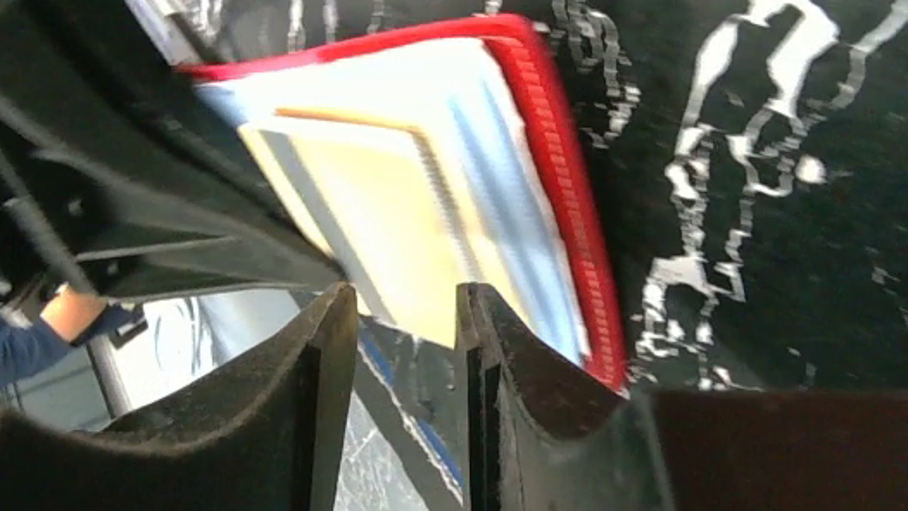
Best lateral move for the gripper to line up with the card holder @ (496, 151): right.
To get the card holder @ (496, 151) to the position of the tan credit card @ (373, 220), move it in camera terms 3 cm to the left, 1 cm down and 4 cm forward.
